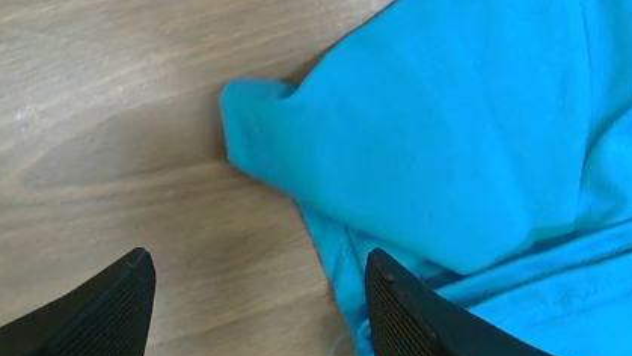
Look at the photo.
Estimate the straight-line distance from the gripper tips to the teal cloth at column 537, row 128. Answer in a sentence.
The teal cloth at column 537, row 128 lies roughly 110 mm from the fingertips.
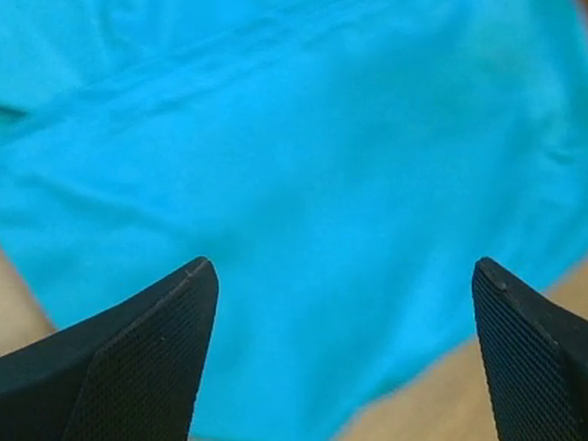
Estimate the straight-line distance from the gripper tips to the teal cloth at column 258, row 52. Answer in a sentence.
The teal cloth at column 258, row 52 lies roughly 215 mm from the fingertips.
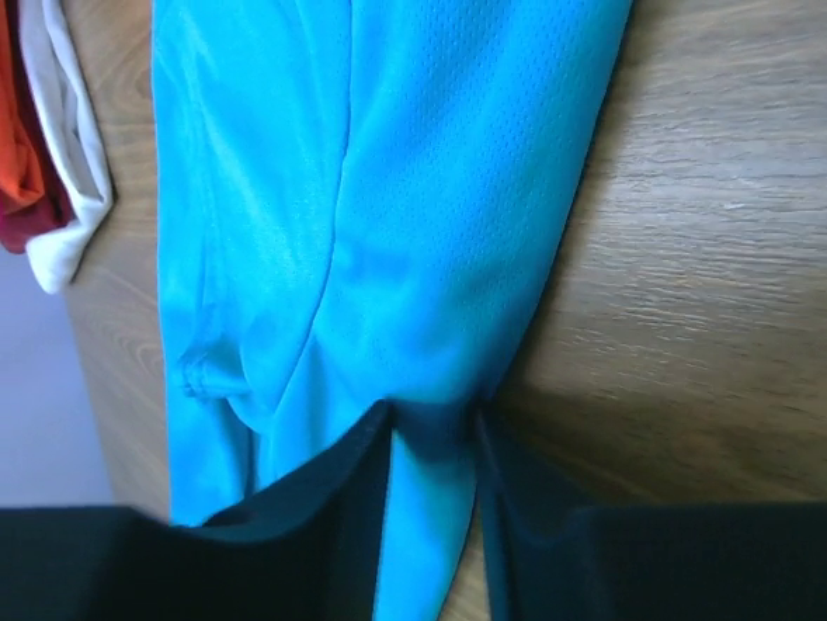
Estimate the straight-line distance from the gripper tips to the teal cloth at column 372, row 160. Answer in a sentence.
The teal cloth at column 372, row 160 lies roughly 66 mm from the fingertips.
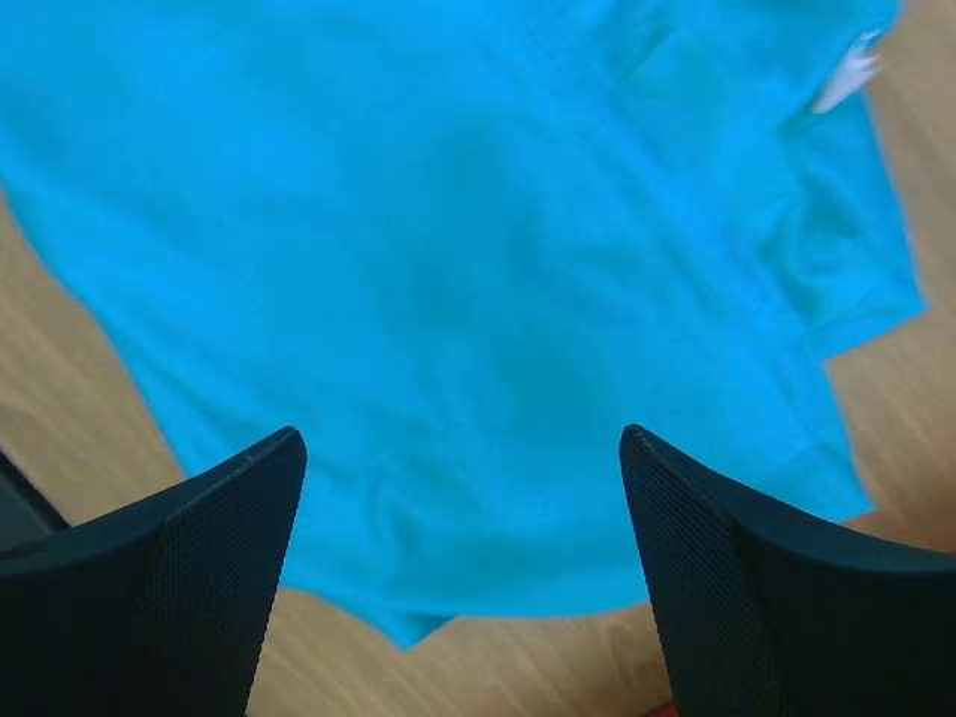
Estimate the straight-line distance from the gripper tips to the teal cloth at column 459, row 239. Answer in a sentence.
The teal cloth at column 459, row 239 lies roughly 112 mm from the fingertips.
